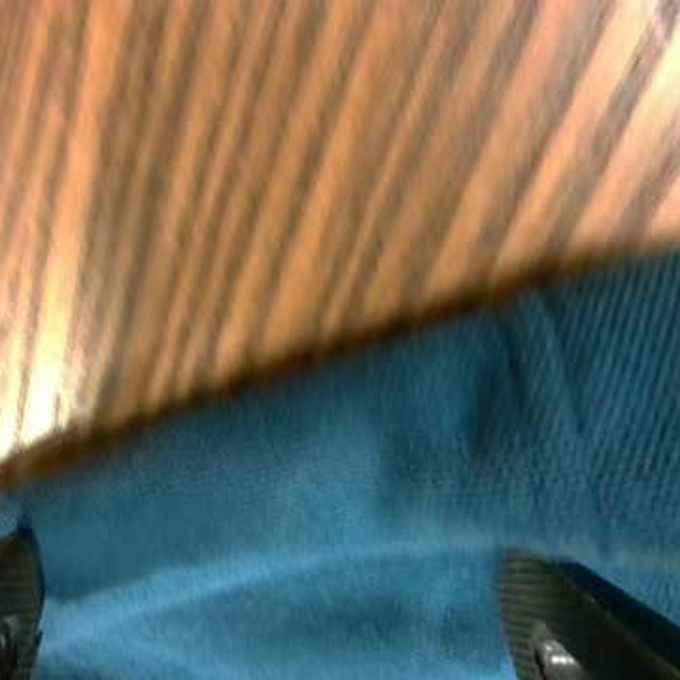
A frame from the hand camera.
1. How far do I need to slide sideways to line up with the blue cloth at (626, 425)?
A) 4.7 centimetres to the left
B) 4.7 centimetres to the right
B
